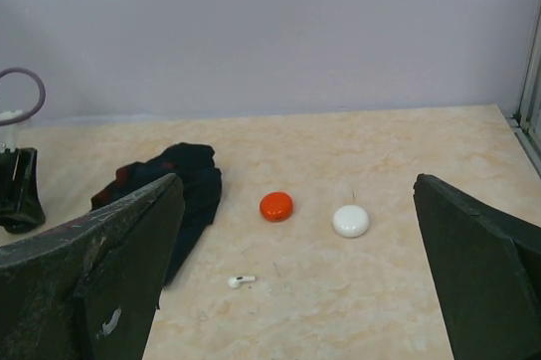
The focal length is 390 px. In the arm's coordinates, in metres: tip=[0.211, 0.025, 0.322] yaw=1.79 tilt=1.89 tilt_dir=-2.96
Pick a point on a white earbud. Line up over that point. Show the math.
White earbud: pixel (235, 281)
Going straight down, the gripper lands: below the image
Offset right in the image ≈ -0.119 m
Offset up in the image ≈ 0.188 m
Image right, in the arm's axes = (cos(yaw), sin(yaw)) = (cos(1.79), sin(1.79)) = (-0.217, 0.976)
Image up, in the arm's axes = (-sin(yaw), cos(yaw)) = (-0.976, -0.217)
Move = offset right × image right + offset up × image up = -0.119 × (-0.217, 0.976) + 0.188 × (-0.976, -0.217) = (-0.158, -0.157) m
New position = tip + move = (0.211, 0.025) + (-0.158, -0.157) = (0.053, -0.132) m
Distance to move = √((-0.158)² + (-0.157)²) = 0.223 m
Lined up to begin with (within 0.02 m)? 0.223 ≥ 0.02, so no
